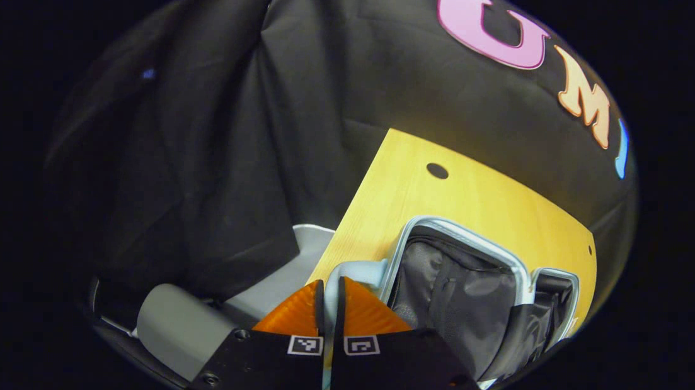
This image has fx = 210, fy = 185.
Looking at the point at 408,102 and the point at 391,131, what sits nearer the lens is the point at 408,102.
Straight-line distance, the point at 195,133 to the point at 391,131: 20.0 in.
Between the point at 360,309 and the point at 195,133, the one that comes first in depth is the point at 360,309.
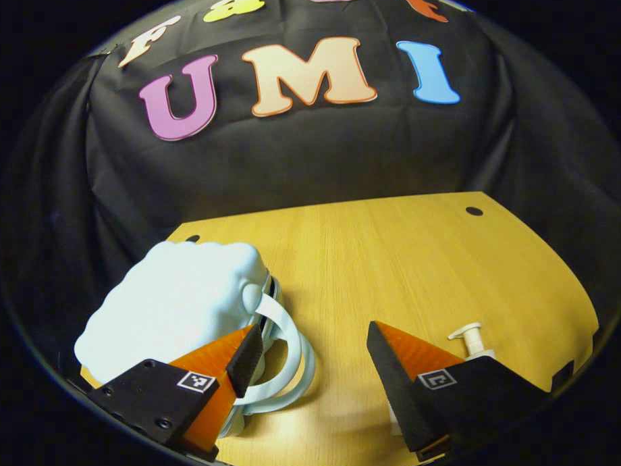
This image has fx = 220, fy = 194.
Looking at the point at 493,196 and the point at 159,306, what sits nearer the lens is the point at 159,306.
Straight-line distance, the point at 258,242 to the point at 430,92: 26.3 in.
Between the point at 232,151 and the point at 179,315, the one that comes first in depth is the point at 179,315.
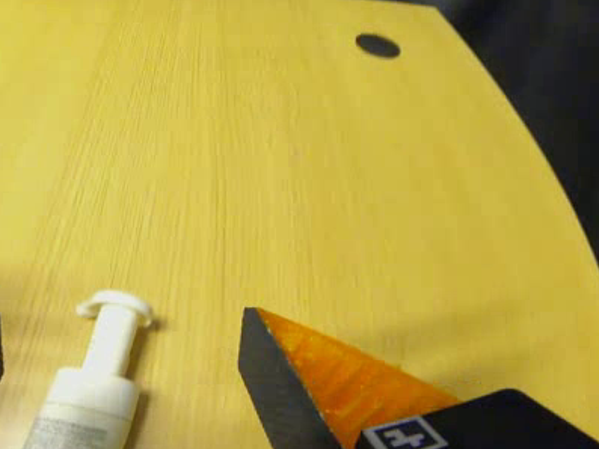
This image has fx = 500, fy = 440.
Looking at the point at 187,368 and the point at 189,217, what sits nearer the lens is the point at 187,368.
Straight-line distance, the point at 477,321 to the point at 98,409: 9.1 in.
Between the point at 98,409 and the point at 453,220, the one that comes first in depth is the point at 98,409.
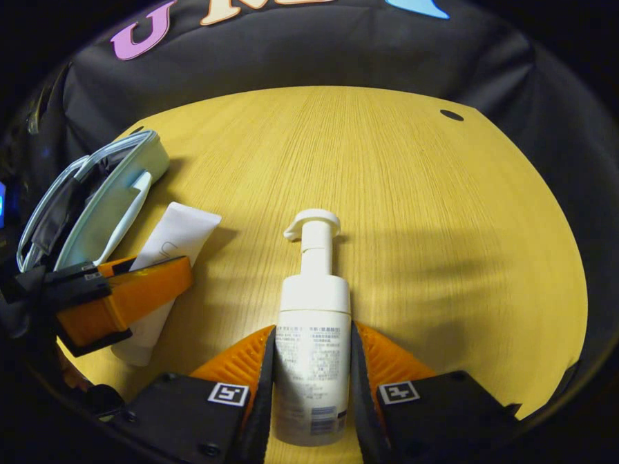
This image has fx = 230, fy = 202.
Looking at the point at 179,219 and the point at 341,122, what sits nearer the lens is the point at 179,219.
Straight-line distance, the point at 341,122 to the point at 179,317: 14.4 in.
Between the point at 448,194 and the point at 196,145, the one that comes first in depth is the point at 448,194.
